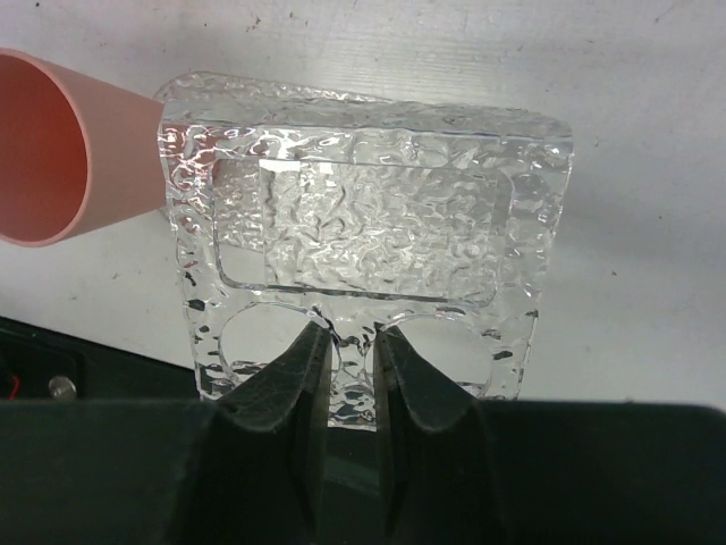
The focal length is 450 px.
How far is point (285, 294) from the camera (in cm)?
13.0
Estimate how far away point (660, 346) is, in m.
0.280
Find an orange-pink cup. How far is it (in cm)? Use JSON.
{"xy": [92, 124], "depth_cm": 19.4}
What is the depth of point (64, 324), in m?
0.394
